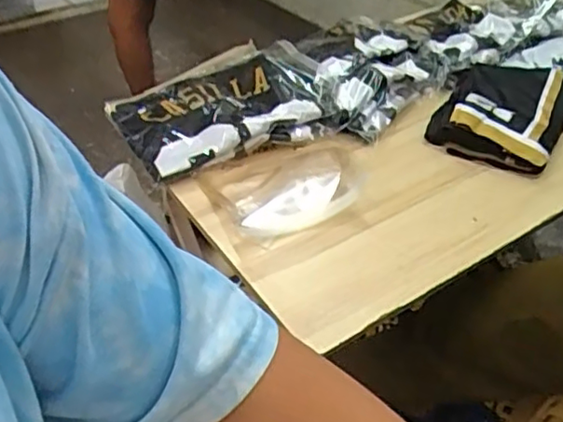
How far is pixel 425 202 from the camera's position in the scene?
3.115ft

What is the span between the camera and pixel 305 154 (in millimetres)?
991

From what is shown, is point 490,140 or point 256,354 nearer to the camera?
point 256,354

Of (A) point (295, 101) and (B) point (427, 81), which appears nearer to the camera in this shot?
(A) point (295, 101)

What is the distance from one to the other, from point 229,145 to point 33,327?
2.369 feet

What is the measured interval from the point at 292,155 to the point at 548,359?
46.9 centimetres

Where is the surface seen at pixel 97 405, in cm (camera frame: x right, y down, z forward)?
(-8.5, 8.9, 28.9)

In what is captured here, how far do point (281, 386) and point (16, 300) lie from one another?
0.432 feet

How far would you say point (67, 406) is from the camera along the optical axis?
286 millimetres

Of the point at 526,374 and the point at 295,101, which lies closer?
the point at 526,374

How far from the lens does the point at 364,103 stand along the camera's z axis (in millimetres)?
1066

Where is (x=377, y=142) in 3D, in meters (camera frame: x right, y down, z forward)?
(0.159, -0.113, 1.048)

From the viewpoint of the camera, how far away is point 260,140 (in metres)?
0.993

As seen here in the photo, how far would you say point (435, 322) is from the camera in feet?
3.159

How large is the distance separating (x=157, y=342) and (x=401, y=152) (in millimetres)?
799

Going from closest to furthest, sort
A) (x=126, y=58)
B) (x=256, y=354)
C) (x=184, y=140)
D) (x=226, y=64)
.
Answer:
(x=256, y=354)
(x=184, y=140)
(x=226, y=64)
(x=126, y=58)

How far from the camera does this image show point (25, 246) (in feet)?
0.799

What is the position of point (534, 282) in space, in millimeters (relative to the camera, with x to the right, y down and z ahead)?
(354, 100, 888)

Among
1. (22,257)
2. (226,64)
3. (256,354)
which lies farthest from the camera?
(226,64)

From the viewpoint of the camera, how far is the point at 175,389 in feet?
0.947

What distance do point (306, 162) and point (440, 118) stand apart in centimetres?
25.1

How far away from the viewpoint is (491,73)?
3.884 feet

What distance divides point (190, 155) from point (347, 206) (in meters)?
0.253
